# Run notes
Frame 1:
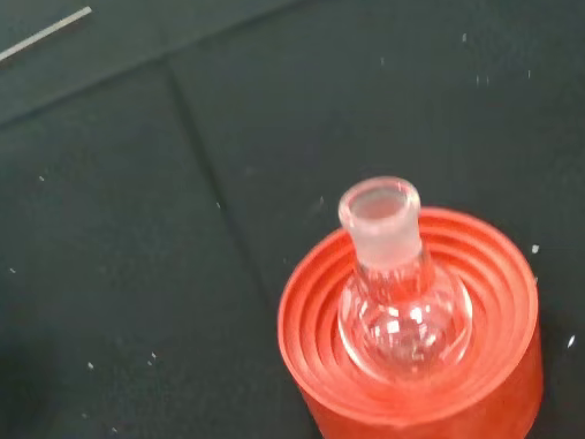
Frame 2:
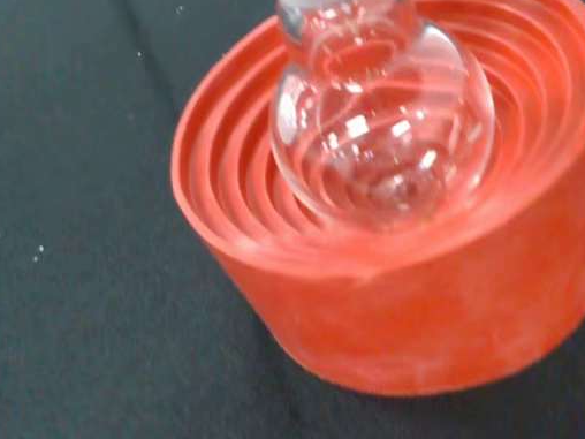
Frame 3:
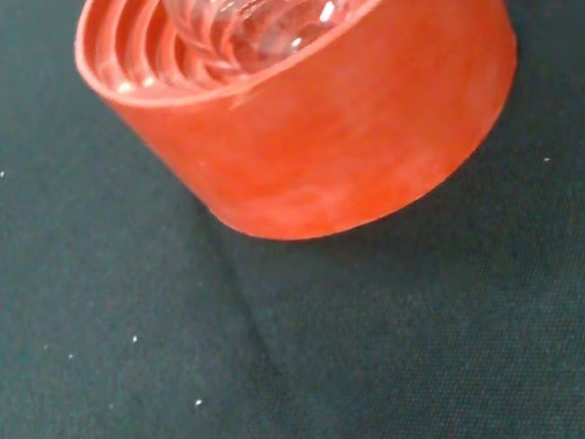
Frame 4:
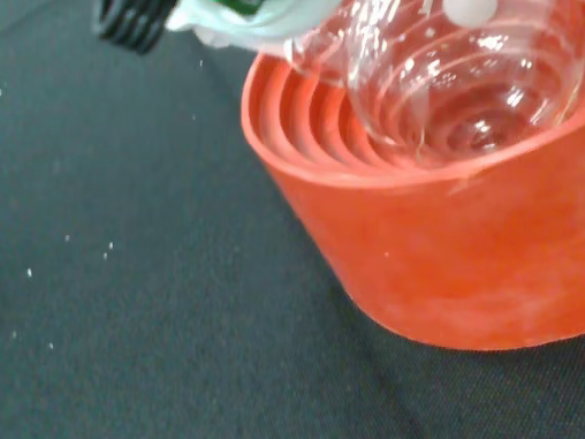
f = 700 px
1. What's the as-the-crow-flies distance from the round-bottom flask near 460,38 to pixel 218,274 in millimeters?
Somewhere around 94 millimeters.
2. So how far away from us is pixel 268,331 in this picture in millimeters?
Maybe 174 millimeters.
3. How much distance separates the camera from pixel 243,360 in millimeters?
Estimated at 171 millimeters.
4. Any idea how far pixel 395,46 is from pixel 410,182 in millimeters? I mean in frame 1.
Close to 124 millimeters.
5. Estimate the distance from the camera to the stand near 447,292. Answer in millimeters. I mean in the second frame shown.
Its depth is about 126 millimeters.
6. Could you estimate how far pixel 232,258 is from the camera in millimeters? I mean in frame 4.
The camera is 198 millimeters from pixel 232,258.
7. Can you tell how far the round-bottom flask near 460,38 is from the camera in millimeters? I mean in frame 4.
About 138 millimeters from the camera.
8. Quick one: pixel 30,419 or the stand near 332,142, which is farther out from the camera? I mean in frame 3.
Pixel 30,419, it's more distant.
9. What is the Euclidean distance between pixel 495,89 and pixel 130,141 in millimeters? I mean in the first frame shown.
It's about 226 millimeters.
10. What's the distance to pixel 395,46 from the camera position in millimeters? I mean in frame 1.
448 millimeters or so.
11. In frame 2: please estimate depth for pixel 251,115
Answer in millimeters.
Somewhere near 174 millimeters.
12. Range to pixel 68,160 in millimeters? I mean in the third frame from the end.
It's roughly 259 millimeters from the lens.
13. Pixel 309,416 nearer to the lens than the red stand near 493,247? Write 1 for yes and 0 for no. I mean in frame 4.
0
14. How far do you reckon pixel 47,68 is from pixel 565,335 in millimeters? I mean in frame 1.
It comes to 421 millimeters.
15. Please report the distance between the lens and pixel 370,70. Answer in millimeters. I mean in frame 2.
The camera is 139 millimeters from pixel 370,70.
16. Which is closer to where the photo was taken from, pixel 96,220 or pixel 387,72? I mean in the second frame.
Pixel 387,72, by the look of it.
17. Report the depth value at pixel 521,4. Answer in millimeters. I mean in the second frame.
I'd estimate 156 millimeters.
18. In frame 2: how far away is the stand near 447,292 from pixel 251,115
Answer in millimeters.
Best guess: 73 millimeters.
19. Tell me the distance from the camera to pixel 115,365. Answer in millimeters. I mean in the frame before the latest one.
Close to 176 millimeters.
